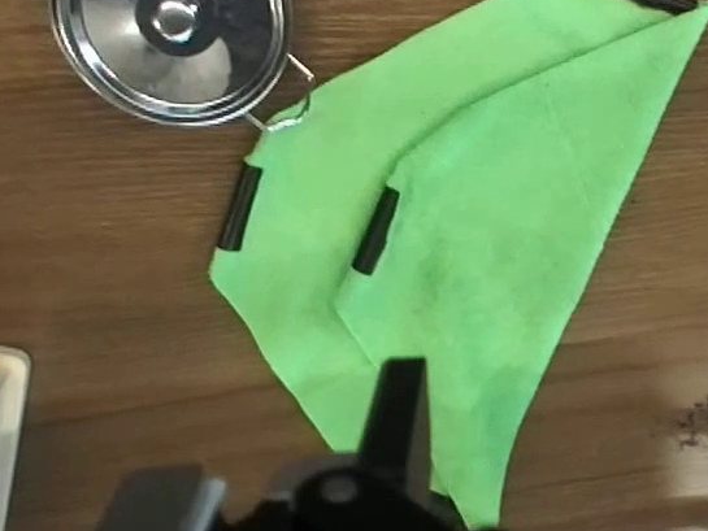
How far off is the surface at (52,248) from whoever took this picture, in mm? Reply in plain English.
It's 521 mm away.

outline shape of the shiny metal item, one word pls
Round

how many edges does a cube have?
A cube has 12 edges.

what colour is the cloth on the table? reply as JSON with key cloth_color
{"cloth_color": "green"}

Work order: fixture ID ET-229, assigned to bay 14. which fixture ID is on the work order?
ET-229

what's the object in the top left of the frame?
a metal pot with a lid

